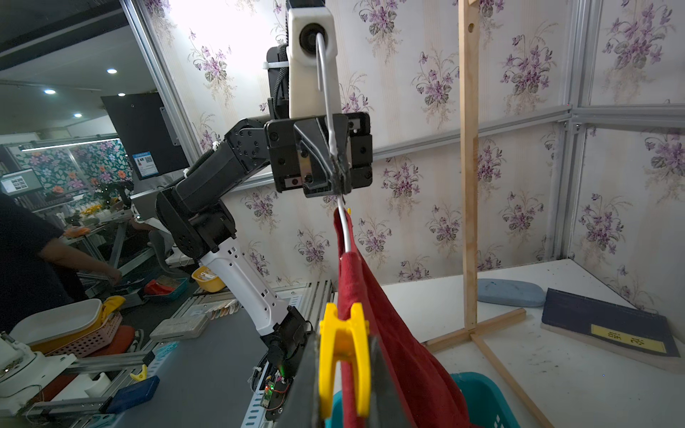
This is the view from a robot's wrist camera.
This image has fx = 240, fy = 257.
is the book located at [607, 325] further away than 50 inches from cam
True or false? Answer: false
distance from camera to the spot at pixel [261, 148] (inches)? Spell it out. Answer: thirteen inches
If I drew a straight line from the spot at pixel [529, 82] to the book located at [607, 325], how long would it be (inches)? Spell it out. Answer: twenty-one inches
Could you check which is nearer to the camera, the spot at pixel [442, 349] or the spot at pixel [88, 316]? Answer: the spot at pixel [442, 349]
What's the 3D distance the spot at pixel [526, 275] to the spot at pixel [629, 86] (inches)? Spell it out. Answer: eighteen inches
